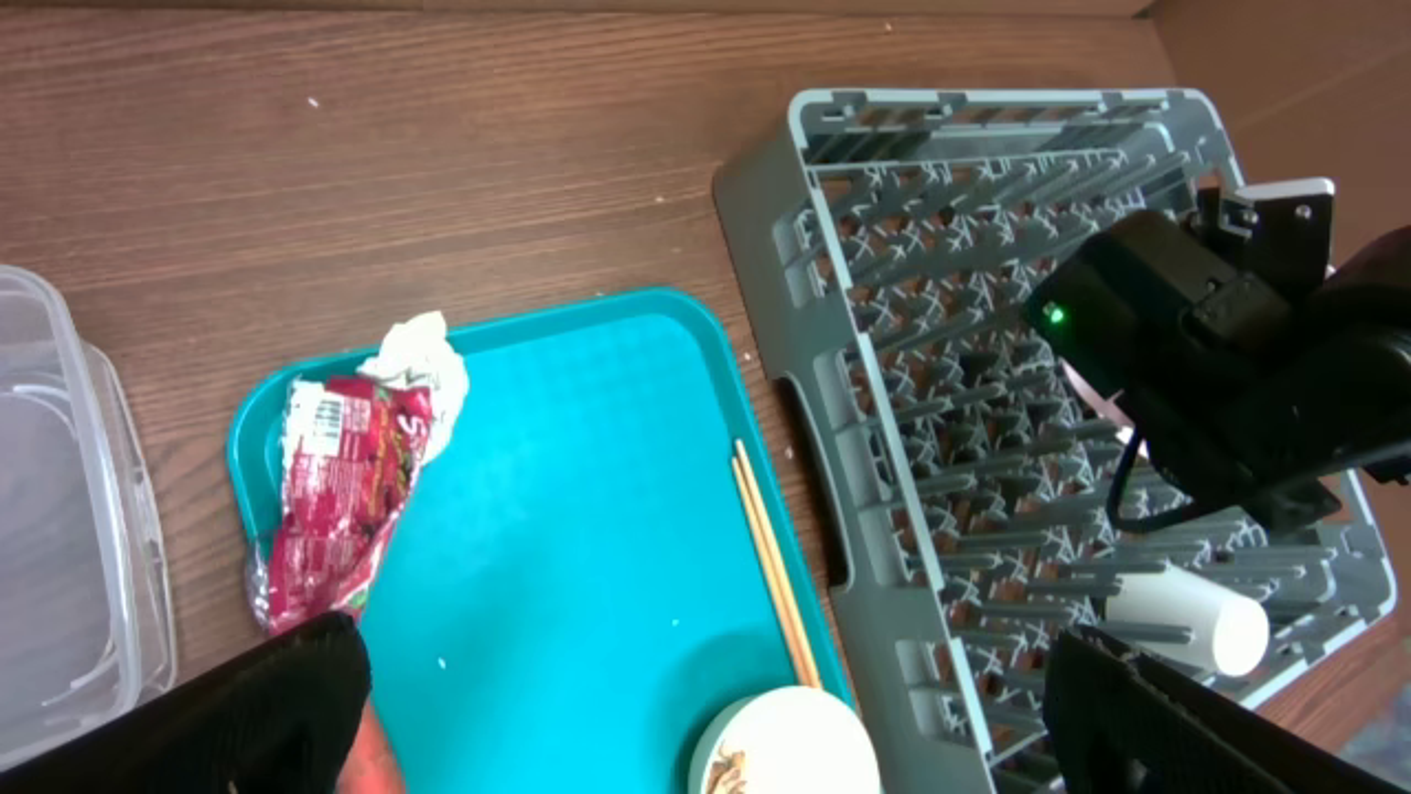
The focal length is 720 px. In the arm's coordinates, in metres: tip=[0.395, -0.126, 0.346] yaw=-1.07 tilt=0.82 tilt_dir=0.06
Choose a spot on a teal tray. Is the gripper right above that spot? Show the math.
Teal tray: at (569, 627)
Where the gripper would land: (447, 603)
Gap right in the image: about 0.071 m
Gap up in the image: about -0.014 m
Image right, in the arm's axes = (cos(yaw), sin(yaw)) = (cos(-1.07), sin(-1.07)) = (0.480, -0.877)
Image up, in the arm's axes = (-sin(yaw), cos(yaw)) = (0.877, 0.480)
Move = gap right * image right + gap up * image up = 0.071 * (0.480, -0.877) + (-0.014) * (0.877, 0.480) = (0.022, -0.069) m
Target = tip + move = (0.395, -0.126) + (0.022, -0.069) = (0.417, -0.195) m
Distance to move = sqrt(0.022^2 + (-0.069)^2) = 0.072 m
Lined up (within 0.02 m)? 0.072 >= 0.02, so no
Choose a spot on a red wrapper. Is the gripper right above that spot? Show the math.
Red wrapper: at (360, 422)
Where the gripper would land: (447, 603)
Gap right in the image: about -0.056 m
Gap up in the image: about 0.092 m
Image right, in the arm's axes = (cos(yaw), sin(yaw)) = (cos(-1.07), sin(-1.07)) = (0.480, -0.877)
Image up, in the arm's axes = (-sin(yaw), cos(yaw)) = (0.877, 0.480)
Move = gap right * image right + gap up * image up = -0.056 * (0.480, -0.877) + 0.092 * (0.877, 0.480) = (0.054, 0.093) m
Target = tip + move = (0.395, -0.126) + (0.054, 0.093) = (0.449, -0.033) m
Distance to move = sqrt(0.054^2 + 0.093^2) = 0.108 m
Lined up (within 0.02 m)? 0.108 >= 0.02, so no
